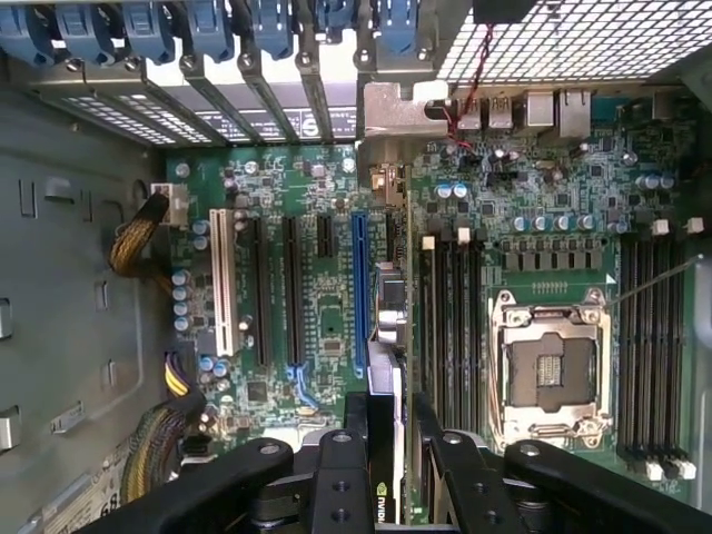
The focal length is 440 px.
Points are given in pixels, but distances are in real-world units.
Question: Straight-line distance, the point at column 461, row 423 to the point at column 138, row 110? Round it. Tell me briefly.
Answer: Close to 0.24 m.

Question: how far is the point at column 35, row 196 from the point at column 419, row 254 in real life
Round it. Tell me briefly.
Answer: approx 0.19 m

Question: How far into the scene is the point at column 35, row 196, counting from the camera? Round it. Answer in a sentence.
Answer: It's roughly 0.16 m from the lens.

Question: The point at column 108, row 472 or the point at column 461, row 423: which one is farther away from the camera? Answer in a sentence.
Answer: The point at column 461, row 423 is the more distant one.

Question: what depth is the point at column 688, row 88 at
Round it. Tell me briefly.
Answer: 0.24 m, roughly.

